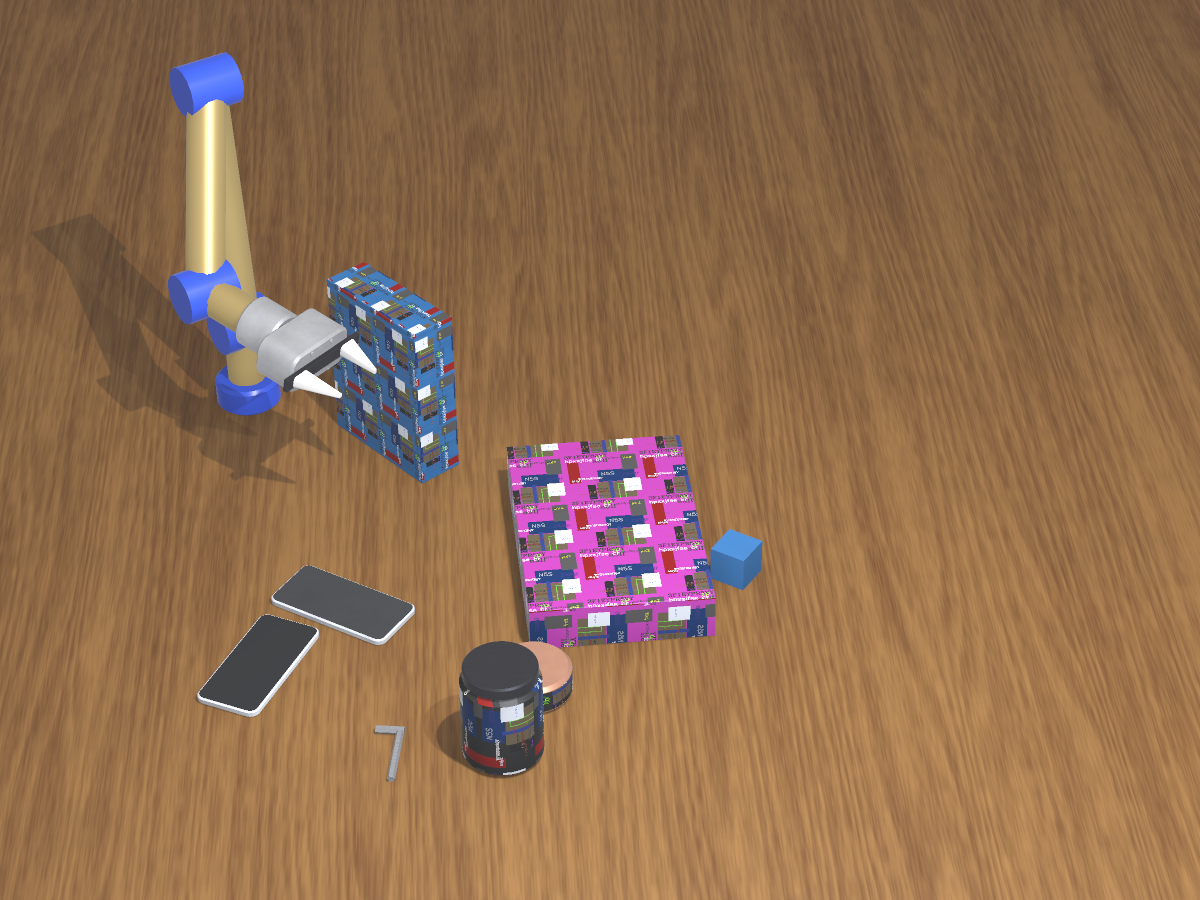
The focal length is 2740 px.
**Question:** Report the depth value at the point at x=797, y=497. Answer in feet. Reply in plain English.
**Answer:** Depth: 10.5ft.

**Question:** What's the depth to the box at pixel x=404, y=377? Answer in feet. Reply in plain English.
**Answer:** It's 10.3ft away.

**Question:** depth of the phone at pixel x=343, y=605
Answer in feet. Reply in plain English.
**Answer:** Approximately 9.9ft.

**Question:** What's the range from the camera to the point at x=94, y=587? Answer in feet. Reply in plain English.
**Answer:** Roughly 10.1ft from the viewpoint.

**Question:** the point at x=177, y=875 further than 4ft from cam
(yes/no)
**Answer:** yes

**Question:** Could you estimate how far the block at pixel x=736, y=559 is from the camera? Answer in feet. Reply in plain English.
**Answer:** Roughly 10.0ft from the viewpoint.

**Question:** More than 4ft between the camera and the hex key at pixel x=396, y=746? (yes/no)
**Answer:** yes

**Question:** Estimate how far from the lens the point at x=842, y=768 is. Answer in feet. Reply in plain English.
**Answer:** Roughly 9.3ft.

